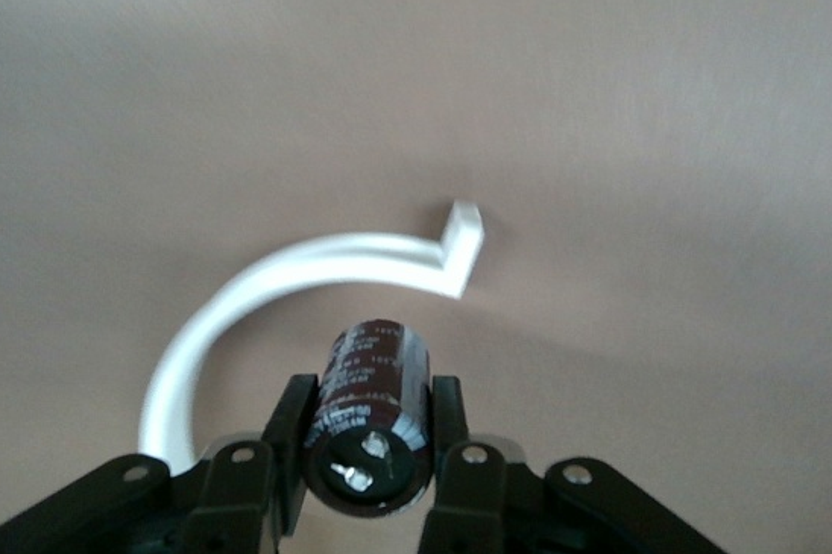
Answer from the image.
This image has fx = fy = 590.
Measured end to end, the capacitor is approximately five centimetres.
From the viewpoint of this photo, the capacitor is thirteen centimetres away.
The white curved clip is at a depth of nineteen centimetres.
